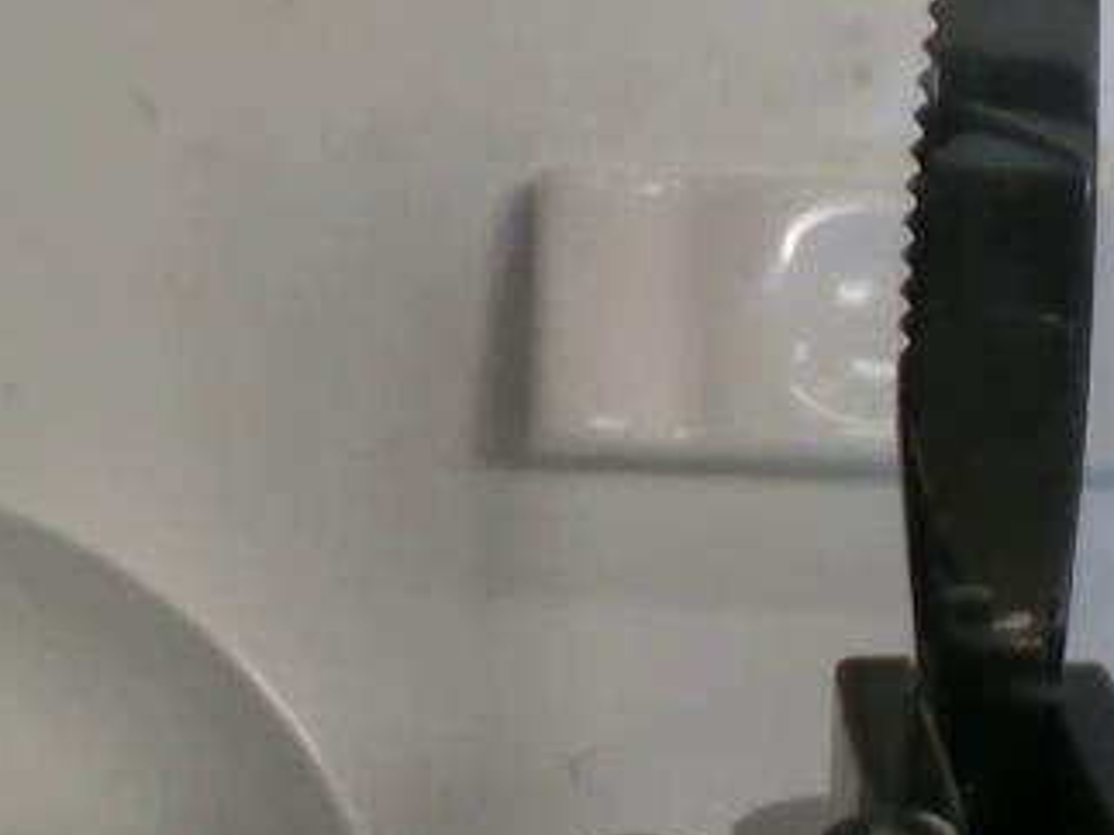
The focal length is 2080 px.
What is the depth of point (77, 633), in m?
0.309
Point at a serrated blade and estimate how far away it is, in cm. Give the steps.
Position in the image: (1012, 270)
Edges: (917, 148), (1099, 157)
Size in the image = √((1099 − 917)² + (157 − 148)²) = 182 px
True size ≈ 1.5 cm
Distance = focal length × true size / size in the image = 2080 × 1.5 / 182 = 17.1 cm
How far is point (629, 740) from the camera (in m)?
0.333
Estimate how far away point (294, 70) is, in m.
0.327
